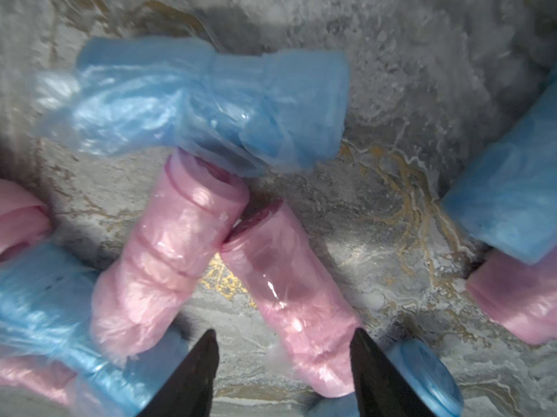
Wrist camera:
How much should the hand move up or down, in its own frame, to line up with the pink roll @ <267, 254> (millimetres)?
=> 24 mm up
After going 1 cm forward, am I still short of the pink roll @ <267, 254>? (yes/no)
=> yes
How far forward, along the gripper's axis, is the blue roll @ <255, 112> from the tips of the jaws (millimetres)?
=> approx. 25 mm
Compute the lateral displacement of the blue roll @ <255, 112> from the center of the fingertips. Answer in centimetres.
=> 1.2 cm left
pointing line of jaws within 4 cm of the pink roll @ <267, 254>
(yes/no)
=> yes
